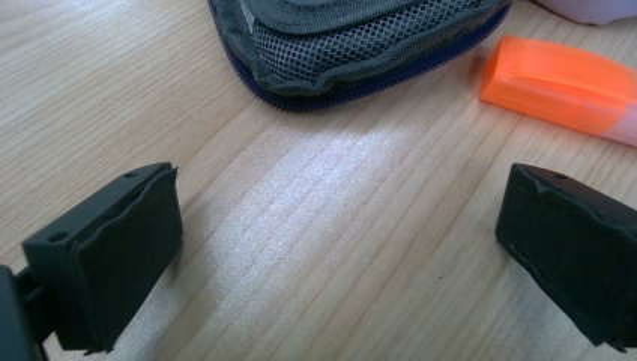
The spot at column 250, row 276 is at a depth of 92 mm.
The estimated distance from the spot at column 295, row 187 to the spot at column 513, row 191 is 60 mm.
The distance between the lens and the spot at column 95, row 145 is 108 mm.
The picture puts the spot at column 513, row 191 at a depth of 81 mm.
